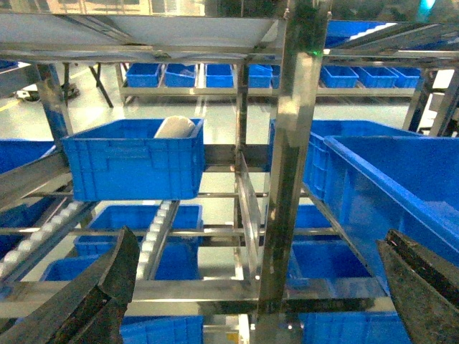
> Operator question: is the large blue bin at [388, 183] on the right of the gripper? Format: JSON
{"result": true}
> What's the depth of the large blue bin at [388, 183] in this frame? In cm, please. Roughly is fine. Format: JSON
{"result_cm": 41}
